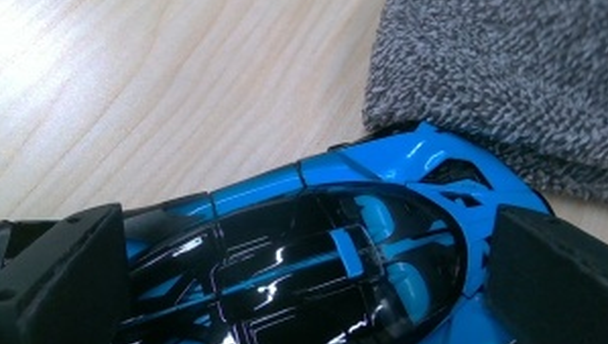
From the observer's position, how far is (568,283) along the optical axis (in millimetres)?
73

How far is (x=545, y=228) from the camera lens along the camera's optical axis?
0.08 meters

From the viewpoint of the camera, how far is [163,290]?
0.09 metres

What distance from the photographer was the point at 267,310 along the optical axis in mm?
95

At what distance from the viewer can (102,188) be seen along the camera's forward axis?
0.14 metres

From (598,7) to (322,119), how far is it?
88 millimetres

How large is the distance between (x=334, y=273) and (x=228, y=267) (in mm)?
24

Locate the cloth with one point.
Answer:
(545, 68)

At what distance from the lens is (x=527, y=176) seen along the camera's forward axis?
0.462 feet

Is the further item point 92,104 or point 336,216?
point 92,104

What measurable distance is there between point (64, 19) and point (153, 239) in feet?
0.43

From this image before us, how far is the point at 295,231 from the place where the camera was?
0.349 feet

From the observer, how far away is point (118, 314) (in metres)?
0.08

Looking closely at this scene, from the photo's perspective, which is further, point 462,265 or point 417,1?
point 417,1

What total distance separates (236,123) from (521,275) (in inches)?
4.05

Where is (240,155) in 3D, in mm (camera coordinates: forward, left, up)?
(149, 22, 5)

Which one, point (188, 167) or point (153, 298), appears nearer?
point (153, 298)

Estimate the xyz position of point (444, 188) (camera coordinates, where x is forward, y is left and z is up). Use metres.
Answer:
(0.120, -0.037, -0.005)
